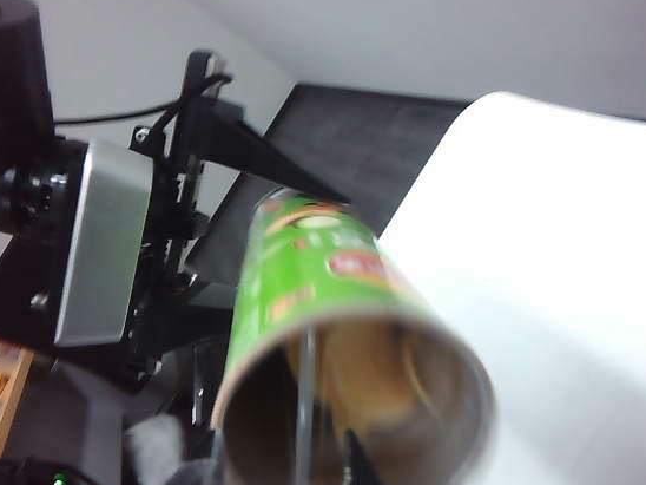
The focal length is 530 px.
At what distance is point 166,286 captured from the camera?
291 mm

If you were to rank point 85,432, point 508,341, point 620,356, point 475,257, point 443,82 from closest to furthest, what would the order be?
point 620,356 < point 508,341 < point 475,257 < point 443,82 < point 85,432

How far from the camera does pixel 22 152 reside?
25.8 centimetres

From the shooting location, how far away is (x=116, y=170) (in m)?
0.201

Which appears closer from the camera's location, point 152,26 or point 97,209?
point 97,209

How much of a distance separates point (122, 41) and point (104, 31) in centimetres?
8.0

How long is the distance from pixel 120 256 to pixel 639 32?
1003 mm

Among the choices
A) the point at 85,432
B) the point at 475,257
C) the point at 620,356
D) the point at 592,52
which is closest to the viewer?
the point at 620,356

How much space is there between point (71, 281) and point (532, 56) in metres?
1.224

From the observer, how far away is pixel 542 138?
1.587 feet

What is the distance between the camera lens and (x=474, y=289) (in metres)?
0.463

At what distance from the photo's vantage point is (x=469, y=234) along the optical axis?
502mm

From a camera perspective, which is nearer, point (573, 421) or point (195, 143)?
point (195, 143)

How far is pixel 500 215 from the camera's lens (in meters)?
0.482

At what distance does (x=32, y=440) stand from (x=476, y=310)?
227.7cm

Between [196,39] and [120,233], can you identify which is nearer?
[120,233]

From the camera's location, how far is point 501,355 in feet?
1.334

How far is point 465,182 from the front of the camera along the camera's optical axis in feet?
1.787

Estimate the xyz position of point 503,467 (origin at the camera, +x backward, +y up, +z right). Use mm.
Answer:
(-361, -150, 120)

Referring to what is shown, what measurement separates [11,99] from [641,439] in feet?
1.207

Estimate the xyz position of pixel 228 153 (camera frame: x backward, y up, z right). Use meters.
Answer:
(-0.268, 0.044, -0.047)

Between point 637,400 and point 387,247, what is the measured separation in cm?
32.2

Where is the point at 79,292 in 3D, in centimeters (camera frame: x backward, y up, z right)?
(-20.5, -1.9, -9.2)
